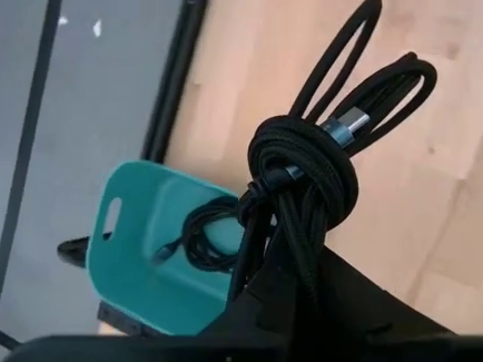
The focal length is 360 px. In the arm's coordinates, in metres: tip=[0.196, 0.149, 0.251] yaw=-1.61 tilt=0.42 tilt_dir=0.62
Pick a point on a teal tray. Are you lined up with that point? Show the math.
Teal tray: at (137, 251)
Going straight down, the gripper lands at: (347, 218)
Error right in the image: about -0.230 m
Error up in the image: about -0.040 m
Image right, in the arm's axes = (cos(yaw), sin(yaw)) = (cos(-1.61), sin(-1.61)) = (-0.039, -0.999)
Image up, in the arm's axes = (-sin(yaw), cos(yaw)) = (0.999, -0.039)
Move = error right * image right + error up * image up = -0.230 * (-0.039, -0.999) + (-0.040) * (0.999, -0.039) = (-0.031, 0.231) m
Target = tip + move = (0.196, 0.149) + (-0.031, 0.231) = (0.165, 0.380) m
Distance to move = sqrt((-0.031)^2 + 0.231^2) = 0.233 m
Lined up (within 0.02 m)? 0.233 >= 0.02, so no
